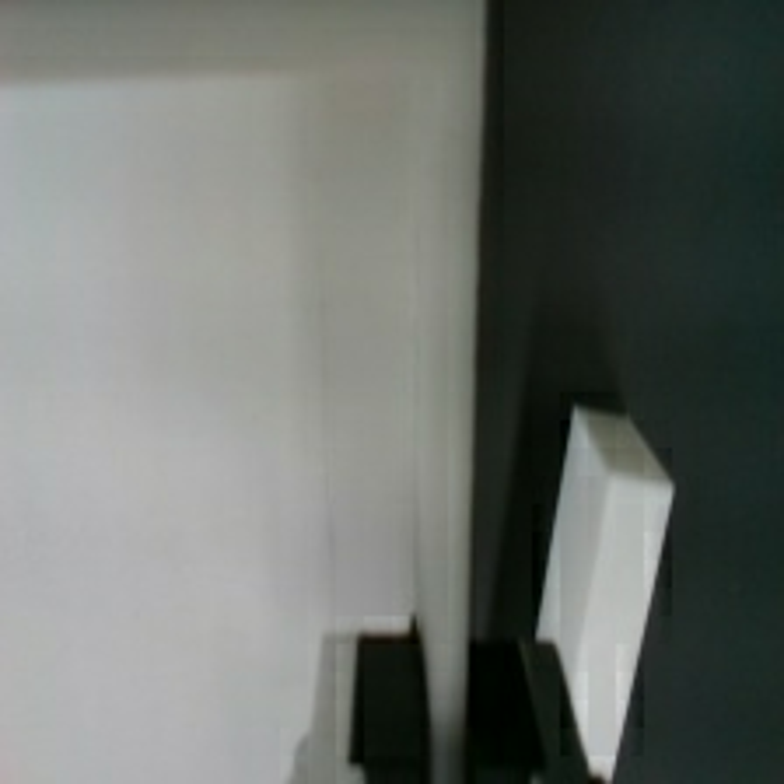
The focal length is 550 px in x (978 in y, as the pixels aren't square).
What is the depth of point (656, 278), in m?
0.186
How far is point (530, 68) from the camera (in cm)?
16.9
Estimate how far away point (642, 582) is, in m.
0.176
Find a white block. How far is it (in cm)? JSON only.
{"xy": [617, 495], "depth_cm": 16.8}
